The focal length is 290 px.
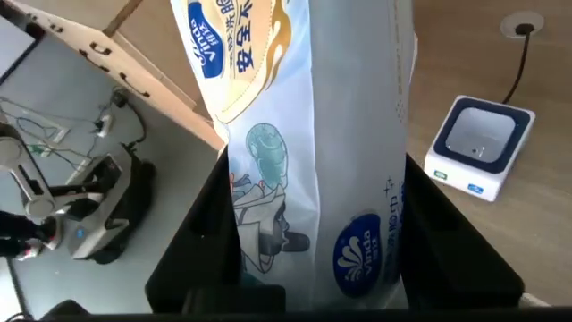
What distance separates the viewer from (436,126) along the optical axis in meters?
0.45

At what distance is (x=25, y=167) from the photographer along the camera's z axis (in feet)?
4.17

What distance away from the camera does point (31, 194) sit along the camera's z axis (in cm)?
132.5

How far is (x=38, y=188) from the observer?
1.34m
